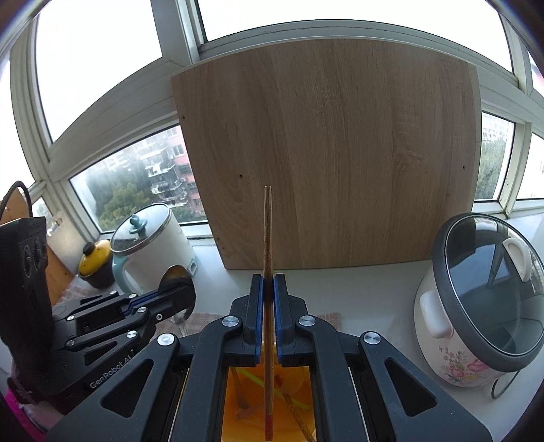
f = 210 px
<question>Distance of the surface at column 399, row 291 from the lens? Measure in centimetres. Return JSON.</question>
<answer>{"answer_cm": 32.2}</answer>
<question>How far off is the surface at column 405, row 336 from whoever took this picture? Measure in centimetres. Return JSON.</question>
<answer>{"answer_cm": 25.6}</answer>
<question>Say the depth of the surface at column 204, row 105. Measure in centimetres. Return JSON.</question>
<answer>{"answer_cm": 28.3}</answer>
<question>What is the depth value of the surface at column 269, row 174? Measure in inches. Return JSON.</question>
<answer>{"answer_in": 12.9}</answer>
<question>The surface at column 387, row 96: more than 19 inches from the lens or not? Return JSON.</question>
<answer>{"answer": false}</answer>
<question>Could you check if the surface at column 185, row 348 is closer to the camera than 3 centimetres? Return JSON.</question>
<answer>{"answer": false}</answer>
